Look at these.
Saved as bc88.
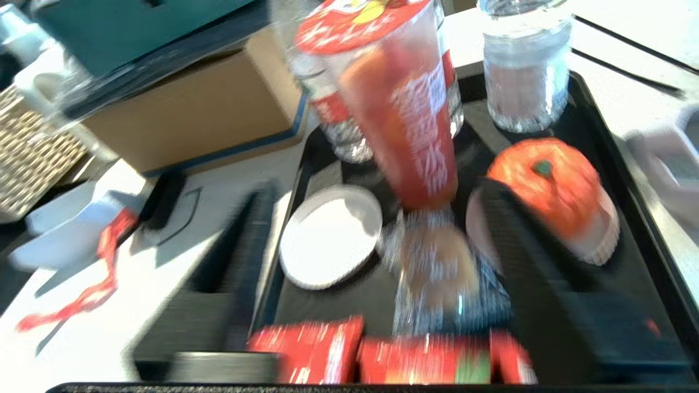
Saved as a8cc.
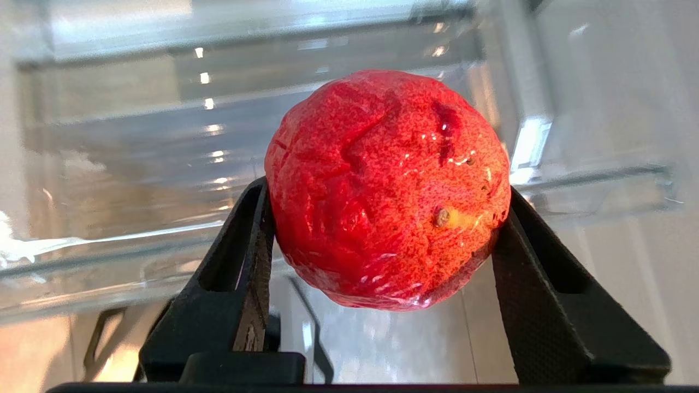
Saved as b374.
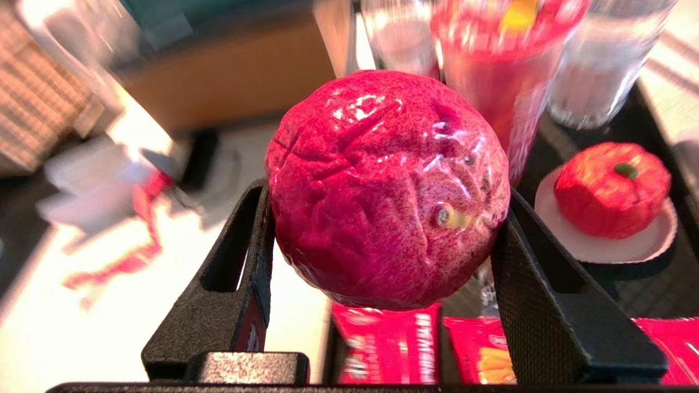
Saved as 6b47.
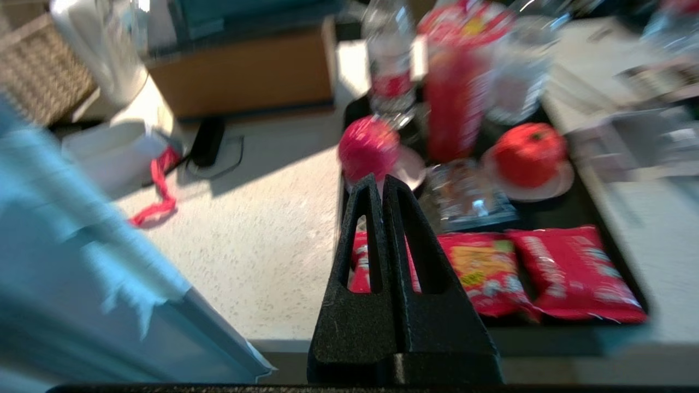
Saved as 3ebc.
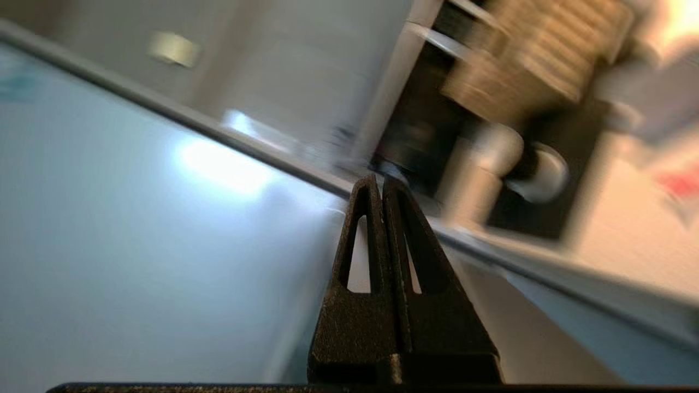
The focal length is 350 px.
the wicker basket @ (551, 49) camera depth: 27.5 inches.
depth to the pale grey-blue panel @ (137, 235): 24.2 inches.
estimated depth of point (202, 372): 24.5 inches.
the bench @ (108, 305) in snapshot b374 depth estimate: 16.4 inches.
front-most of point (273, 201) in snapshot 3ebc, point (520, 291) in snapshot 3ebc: Point (273, 201) in snapshot 3ebc.
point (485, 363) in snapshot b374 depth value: 9.9 inches.
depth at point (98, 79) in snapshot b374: 23.2 inches.
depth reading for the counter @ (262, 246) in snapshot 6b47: 17.5 inches.
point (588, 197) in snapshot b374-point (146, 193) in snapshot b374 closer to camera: Point (588, 197) in snapshot b374.
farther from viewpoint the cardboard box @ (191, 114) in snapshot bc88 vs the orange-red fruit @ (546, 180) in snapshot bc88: The cardboard box.
